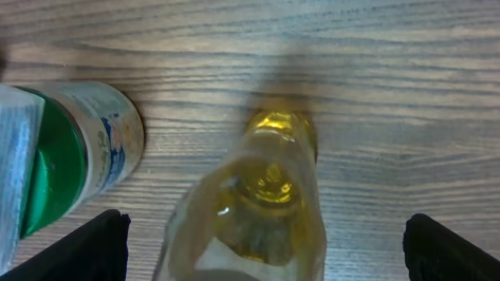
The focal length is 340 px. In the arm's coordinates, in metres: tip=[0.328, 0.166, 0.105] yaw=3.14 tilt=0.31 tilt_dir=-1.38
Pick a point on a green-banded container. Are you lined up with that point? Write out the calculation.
Green-banded container: at (79, 161)
Where the gripper would land: (287, 139)
Offset right in the image: about -0.088 m
Offset up in the image: about 0.003 m
Image right, in the arm's axes = (cos(yaw), sin(yaw)) = (cos(3.14), sin(3.14)) = (-1.000, 0.002)
Image up, in the arm's axes = (-sin(yaw), cos(yaw)) = (-0.002, -1.000)
Move = offset right * image right + offset up * image up = -0.088 * (-1.000, 0.002) + 0.003 * (-0.002, -1.000) = (0.088, -0.003) m
Goal = tip + move = (0.328, 0.166) + (0.088, -0.003) = (0.416, 0.163) m
Distance to move = sqrt(0.088^2 + (-0.003)^2) = 0.088 m
Lined up (within 0.02 m)? 0.088 >= 0.02, so no
